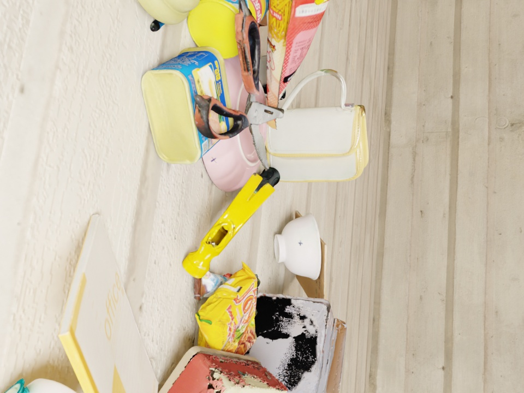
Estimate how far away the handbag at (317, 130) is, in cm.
80.2
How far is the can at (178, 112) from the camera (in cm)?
51.6
